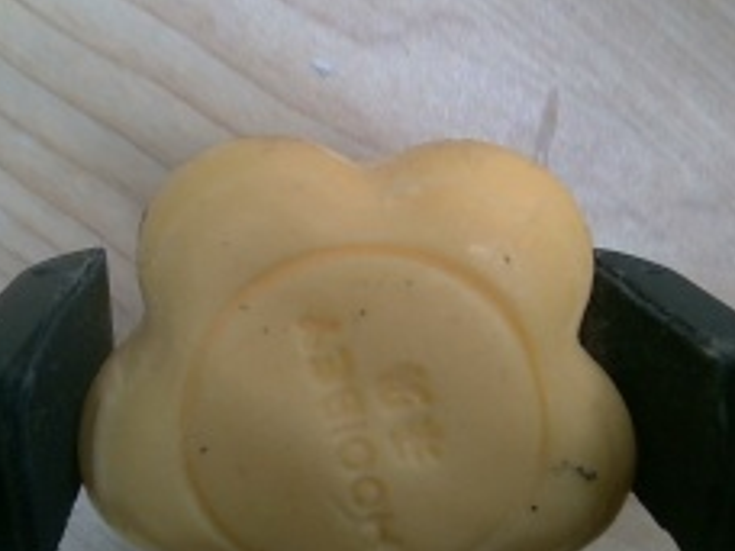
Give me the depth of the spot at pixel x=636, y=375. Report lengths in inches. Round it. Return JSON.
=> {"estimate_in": 3}
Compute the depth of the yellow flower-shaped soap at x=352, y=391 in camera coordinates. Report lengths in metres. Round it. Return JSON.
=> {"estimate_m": 0.06}
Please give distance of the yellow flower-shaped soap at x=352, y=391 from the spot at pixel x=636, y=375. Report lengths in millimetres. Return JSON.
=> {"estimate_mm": 37}
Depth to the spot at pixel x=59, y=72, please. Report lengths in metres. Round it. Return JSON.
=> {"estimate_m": 0.11}
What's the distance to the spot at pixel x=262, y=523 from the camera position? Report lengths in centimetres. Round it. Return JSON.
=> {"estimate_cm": 7}
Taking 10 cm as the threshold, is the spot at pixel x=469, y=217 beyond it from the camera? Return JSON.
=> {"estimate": false}
